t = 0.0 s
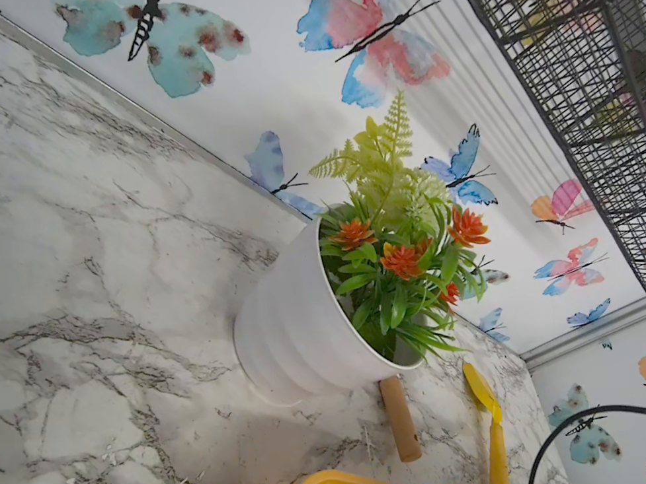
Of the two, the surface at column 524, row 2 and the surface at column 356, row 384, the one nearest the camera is the surface at column 356, row 384.
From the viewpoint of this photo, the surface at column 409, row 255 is 29.3 cm away.
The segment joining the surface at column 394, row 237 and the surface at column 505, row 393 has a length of 56.2 cm.
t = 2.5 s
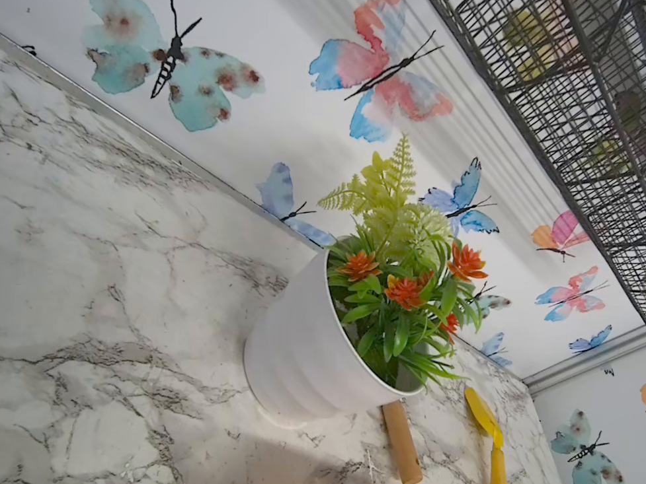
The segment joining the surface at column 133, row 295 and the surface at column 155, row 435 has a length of 9.7 cm.
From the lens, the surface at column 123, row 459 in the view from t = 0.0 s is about 25.9 cm away.
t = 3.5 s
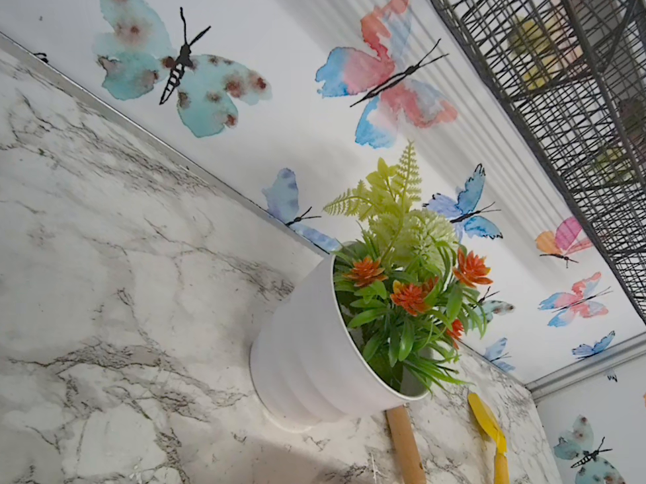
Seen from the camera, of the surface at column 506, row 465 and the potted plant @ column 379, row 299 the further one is the surface at column 506, row 465.
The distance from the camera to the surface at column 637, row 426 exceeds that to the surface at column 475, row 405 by 15.7 cm.
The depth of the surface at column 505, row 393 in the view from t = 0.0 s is 73.3 cm.
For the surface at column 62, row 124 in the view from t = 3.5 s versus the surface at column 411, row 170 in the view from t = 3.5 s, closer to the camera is the surface at column 411, row 170 in the view from t = 3.5 s.
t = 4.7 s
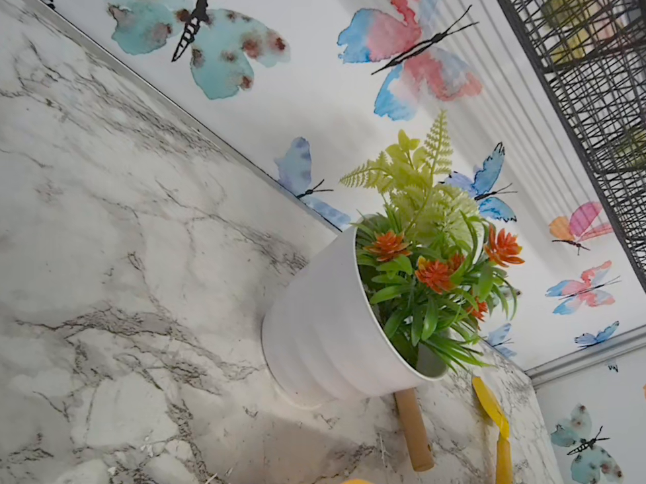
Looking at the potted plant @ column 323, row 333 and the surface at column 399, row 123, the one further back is the surface at column 399, row 123.
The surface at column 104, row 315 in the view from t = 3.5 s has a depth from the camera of 31.3 cm.
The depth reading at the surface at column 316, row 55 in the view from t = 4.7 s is 42.8 cm.
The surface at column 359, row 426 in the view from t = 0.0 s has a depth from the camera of 42.0 cm.
